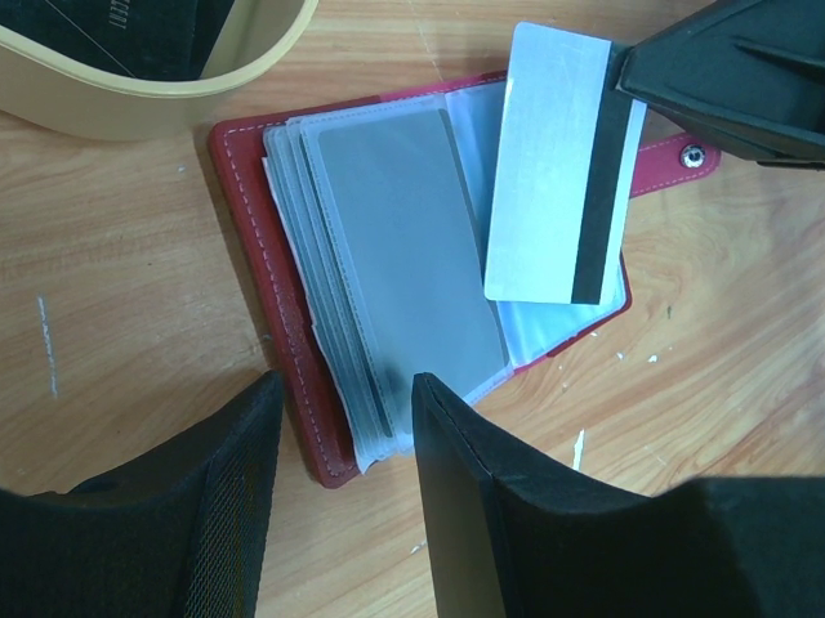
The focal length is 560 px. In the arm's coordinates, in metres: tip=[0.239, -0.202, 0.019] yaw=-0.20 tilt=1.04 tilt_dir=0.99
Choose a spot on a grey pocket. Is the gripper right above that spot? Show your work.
Grey pocket: pixel (410, 246)
Where the gripper would land: (343, 383)
Gap right in the image ≈ 0.020 m
Gap up in the image ≈ 0.039 m
Image right, in the arm's axes = (cos(yaw), sin(yaw)) = (cos(-0.20), sin(-0.20)) = (0.980, -0.199)
Image up, in the arm's axes = (-sin(yaw), cos(yaw)) = (0.199, 0.980)
Move = gap right * image right + gap up * image up = 0.020 * (0.980, -0.199) + 0.039 * (0.199, 0.980) = (0.027, 0.034) m
New position = tip + move = (0.239, -0.202) + (0.027, 0.034) = (0.266, -0.168) m
Distance to move = sqrt(0.027^2 + 0.034^2) = 0.043 m
Lined up (within 0.02 m)? 0.043 >= 0.02, so no
